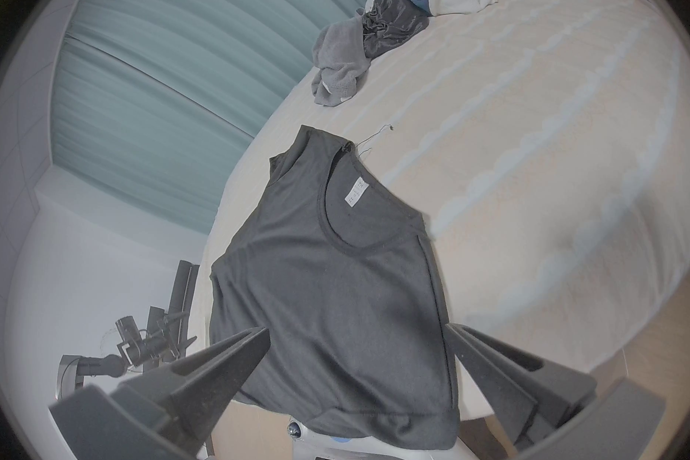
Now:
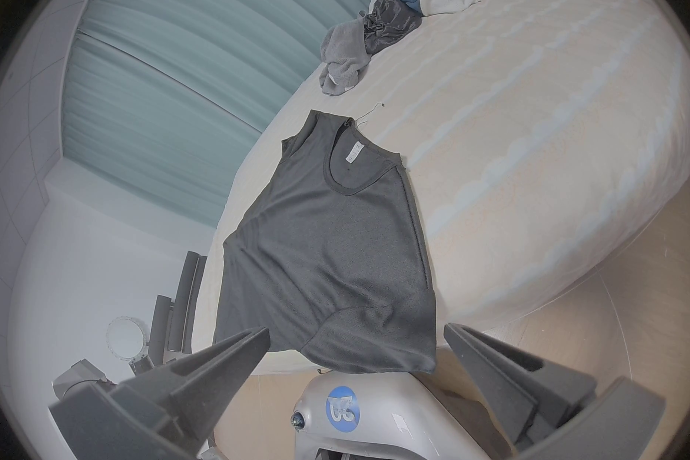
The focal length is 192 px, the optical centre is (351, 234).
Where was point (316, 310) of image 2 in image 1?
[317, 393]
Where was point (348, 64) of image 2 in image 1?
[345, 71]
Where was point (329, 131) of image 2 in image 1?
[323, 155]
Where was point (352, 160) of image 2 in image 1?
[353, 203]
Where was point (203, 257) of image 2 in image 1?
[196, 267]
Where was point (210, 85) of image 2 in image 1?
[199, 89]
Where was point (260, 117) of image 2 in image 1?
[252, 122]
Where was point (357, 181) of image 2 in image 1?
[361, 237]
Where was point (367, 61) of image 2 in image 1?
[366, 66]
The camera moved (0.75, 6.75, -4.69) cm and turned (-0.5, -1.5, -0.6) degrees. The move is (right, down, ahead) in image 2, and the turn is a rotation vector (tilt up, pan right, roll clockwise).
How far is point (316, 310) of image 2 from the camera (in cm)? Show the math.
Same point in image 1: (317, 393)
Lens distortion: too large to triangulate
Depth by eye ≈ 20.0 cm
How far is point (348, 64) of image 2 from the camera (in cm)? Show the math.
Same point in image 1: (345, 71)
Lens distortion: too large to triangulate
Depth by eye ≈ 34.5 cm
